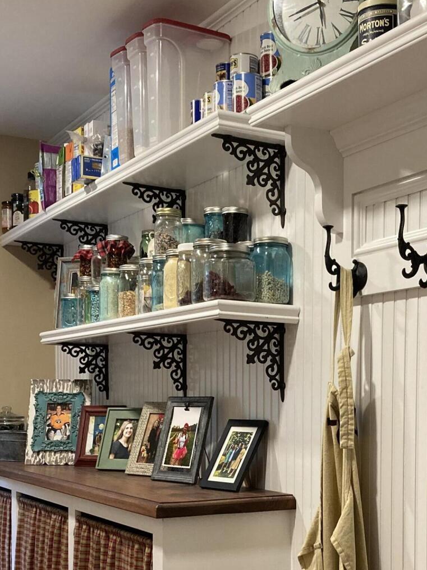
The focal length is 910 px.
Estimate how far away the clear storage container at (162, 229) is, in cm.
264.6
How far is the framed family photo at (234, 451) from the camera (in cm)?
256.2
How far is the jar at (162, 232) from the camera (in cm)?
264.6
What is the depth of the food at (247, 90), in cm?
231.0
